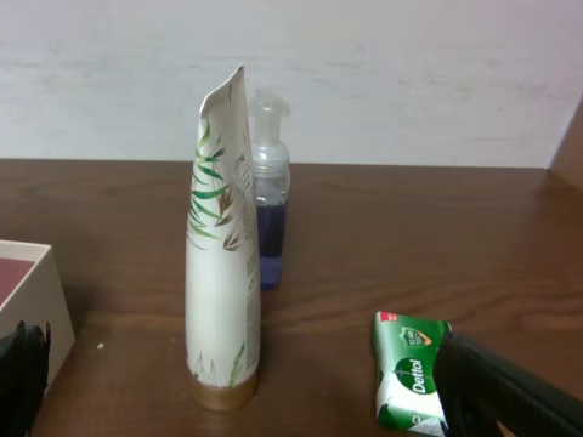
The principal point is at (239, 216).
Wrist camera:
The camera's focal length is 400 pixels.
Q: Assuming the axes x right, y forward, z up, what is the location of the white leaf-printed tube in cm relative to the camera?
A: -0.8, 20.1, -1.7
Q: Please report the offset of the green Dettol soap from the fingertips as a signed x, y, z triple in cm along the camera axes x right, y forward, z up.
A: 12.5, 19.6, -5.3
